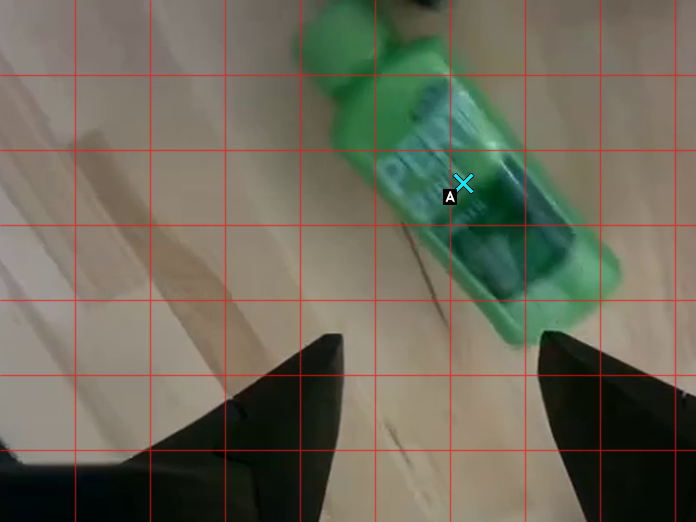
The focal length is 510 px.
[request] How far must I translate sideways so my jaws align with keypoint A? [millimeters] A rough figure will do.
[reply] Maybe 3 mm right.
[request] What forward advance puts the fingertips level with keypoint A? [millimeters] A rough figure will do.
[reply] 21 mm or so.
